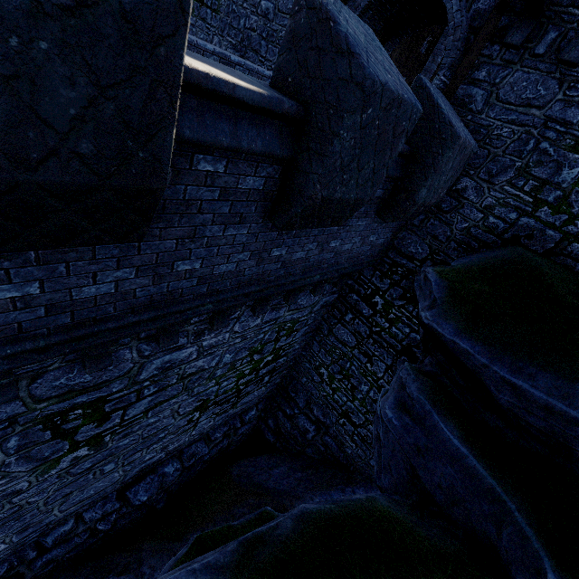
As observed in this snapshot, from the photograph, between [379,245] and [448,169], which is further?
[379,245]

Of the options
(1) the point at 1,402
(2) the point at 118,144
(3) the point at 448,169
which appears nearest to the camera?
(2) the point at 118,144

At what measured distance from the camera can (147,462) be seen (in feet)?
27.1

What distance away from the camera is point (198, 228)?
312 cm

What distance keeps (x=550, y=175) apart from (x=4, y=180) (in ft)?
25.0

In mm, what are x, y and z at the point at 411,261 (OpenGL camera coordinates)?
(3141, 712, -7473)

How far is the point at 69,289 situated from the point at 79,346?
94cm

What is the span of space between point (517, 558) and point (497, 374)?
6.07ft

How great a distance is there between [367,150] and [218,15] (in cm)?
1149

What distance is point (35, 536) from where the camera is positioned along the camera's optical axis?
674 cm

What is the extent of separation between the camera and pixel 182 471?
966 centimetres

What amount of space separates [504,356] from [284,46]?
14.8ft

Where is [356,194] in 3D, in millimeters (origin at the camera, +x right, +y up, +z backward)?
(875, 1227, -3758)

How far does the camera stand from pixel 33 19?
3.83 feet

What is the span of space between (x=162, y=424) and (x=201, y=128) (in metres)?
7.10

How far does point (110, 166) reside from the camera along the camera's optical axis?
170 centimetres

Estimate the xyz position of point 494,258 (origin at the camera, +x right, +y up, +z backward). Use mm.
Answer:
(3796, 578, -5363)

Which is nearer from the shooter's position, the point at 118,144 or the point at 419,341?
the point at 118,144

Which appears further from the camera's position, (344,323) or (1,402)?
(344,323)

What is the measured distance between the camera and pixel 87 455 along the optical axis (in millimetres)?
5793

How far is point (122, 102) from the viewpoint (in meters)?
1.54

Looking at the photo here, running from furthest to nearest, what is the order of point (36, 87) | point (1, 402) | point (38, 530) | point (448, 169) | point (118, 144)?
point (38, 530)
point (448, 169)
point (1, 402)
point (118, 144)
point (36, 87)

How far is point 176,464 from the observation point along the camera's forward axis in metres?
9.20
